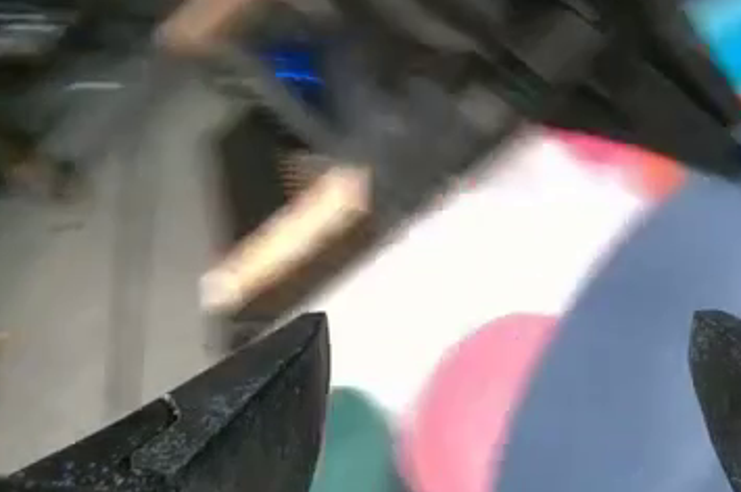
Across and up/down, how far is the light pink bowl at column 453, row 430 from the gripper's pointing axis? left by 0.008 meters, then down by 0.268 meters
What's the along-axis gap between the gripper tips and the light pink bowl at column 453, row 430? about 0.337 meters
